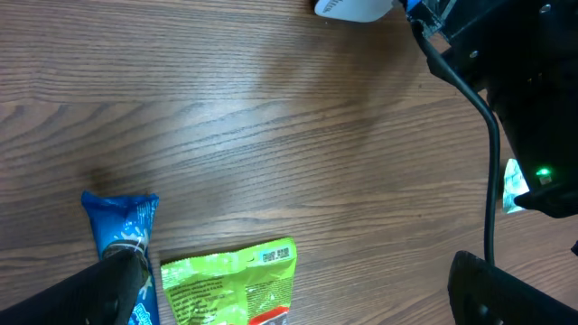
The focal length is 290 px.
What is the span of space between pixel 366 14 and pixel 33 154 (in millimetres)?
359

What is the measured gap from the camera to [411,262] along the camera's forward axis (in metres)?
0.413

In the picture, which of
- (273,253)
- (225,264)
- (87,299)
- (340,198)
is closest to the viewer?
(87,299)

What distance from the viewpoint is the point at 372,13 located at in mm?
334

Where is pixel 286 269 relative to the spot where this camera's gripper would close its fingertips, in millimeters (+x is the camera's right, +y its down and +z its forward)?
(-3, 88, 242)

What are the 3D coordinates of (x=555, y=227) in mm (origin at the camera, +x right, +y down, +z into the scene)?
(488, 118, 534)

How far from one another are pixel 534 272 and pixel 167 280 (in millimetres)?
607

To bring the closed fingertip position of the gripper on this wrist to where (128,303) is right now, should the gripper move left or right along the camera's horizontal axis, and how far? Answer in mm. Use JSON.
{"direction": "left", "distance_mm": 47}

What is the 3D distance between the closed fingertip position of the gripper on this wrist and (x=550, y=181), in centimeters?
15.5

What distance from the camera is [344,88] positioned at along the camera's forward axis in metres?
0.356

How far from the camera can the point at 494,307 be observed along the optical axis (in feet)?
0.238

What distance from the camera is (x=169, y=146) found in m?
0.289

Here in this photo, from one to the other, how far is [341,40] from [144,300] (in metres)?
0.343

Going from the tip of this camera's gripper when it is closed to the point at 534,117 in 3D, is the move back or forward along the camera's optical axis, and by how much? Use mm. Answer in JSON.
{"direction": "forward", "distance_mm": 69}

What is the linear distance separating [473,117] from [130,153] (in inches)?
18.22

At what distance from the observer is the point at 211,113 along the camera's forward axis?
30.2cm

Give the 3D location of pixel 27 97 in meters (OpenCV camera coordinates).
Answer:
(-0.223, -0.056, 0.246)

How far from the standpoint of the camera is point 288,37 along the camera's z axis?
32.7 cm

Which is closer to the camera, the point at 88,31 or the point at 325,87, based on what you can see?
the point at 88,31

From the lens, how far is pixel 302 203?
34.6cm

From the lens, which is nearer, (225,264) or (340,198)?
(225,264)

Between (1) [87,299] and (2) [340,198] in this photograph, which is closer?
(1) [87,299]

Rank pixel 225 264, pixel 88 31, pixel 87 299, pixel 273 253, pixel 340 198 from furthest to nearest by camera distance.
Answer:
1. pixel 340 198
2. pixel 273 253
3. pixel 225 264
4. pixel 88 31
5. pixel 87 299

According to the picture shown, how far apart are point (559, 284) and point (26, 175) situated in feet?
2.695

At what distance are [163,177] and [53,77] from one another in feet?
0.409

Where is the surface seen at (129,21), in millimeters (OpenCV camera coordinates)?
(-149, -132, 269)

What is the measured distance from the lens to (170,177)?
0.291 meters
